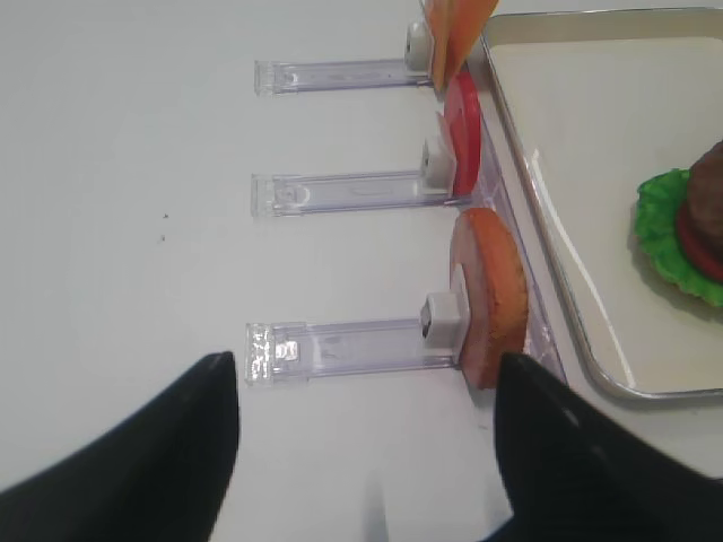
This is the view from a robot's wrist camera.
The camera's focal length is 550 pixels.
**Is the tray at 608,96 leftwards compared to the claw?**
no

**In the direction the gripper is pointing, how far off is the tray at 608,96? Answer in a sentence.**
The remaining forward travel before the fingers are even with the tray at 608,96 is 359mm.

